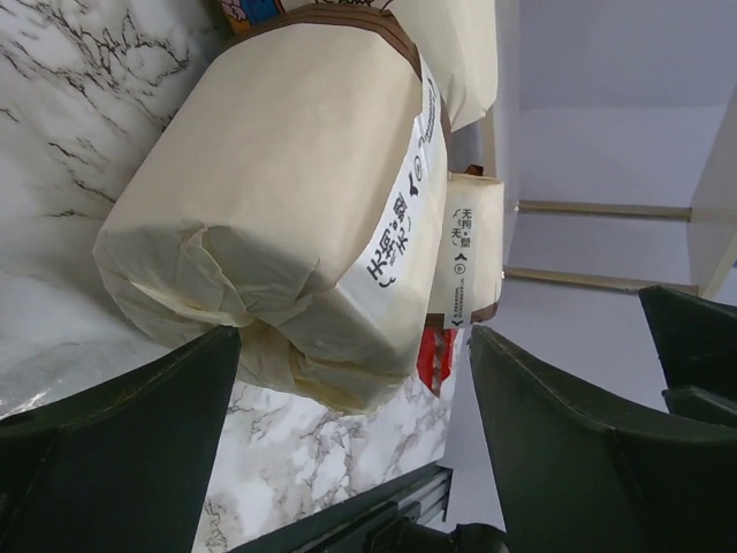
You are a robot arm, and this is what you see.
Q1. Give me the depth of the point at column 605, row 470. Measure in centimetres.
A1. Around 6.5cm.

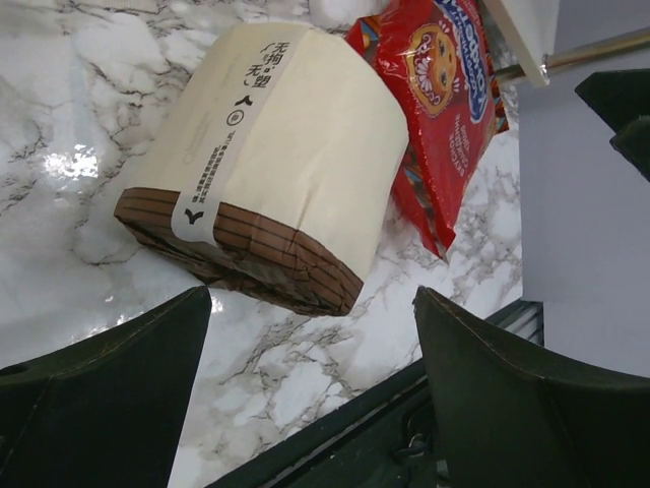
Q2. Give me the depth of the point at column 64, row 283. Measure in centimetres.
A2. Around 18.9cm.

